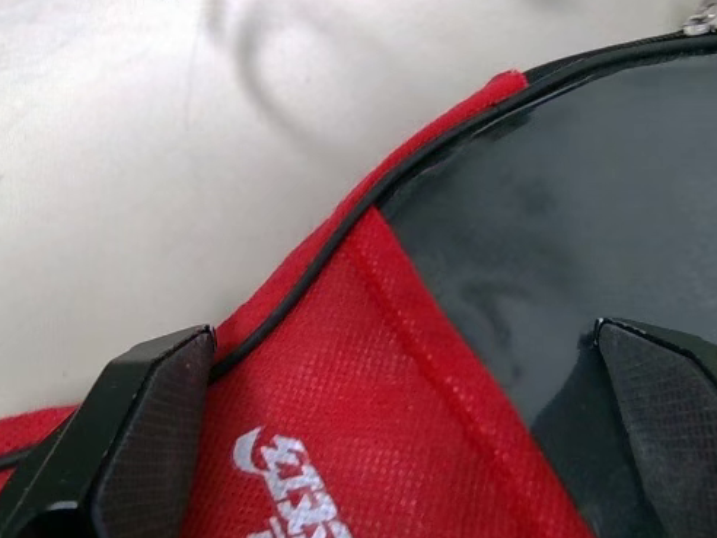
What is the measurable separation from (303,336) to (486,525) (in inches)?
1.70

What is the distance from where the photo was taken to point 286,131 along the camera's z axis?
0.524 ft

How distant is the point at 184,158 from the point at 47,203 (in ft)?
0.120

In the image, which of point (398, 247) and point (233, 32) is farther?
point (233, 32)

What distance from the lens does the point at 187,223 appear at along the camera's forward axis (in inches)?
5.64

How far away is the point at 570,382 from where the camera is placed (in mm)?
103

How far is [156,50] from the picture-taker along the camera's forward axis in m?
0.178

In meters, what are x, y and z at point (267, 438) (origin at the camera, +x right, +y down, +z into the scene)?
(-0.015, 0.028, 0.092)

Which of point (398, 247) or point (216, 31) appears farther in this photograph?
point (216, 31)

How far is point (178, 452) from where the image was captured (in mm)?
79

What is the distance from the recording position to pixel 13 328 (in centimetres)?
12.6

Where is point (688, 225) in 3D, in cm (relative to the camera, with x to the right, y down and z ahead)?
(6.7, -0.9, 11.7)

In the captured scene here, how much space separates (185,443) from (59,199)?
0.095 meters

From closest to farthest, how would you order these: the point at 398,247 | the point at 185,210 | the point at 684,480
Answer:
the point at 684,480 < the point at 398,247 < the point at 185,210

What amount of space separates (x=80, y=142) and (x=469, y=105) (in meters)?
0.106

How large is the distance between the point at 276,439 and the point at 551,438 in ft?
0.154

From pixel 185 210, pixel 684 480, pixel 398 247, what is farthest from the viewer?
pixel 185 210

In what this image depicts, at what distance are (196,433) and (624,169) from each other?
0.099 meters

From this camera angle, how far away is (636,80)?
0.135 m

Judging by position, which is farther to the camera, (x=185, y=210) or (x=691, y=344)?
(x=185, y=210)

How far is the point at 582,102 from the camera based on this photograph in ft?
0.421

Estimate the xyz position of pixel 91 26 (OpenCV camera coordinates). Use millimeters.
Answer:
(-86, -78, 184)

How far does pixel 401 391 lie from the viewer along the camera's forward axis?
0.316 ft
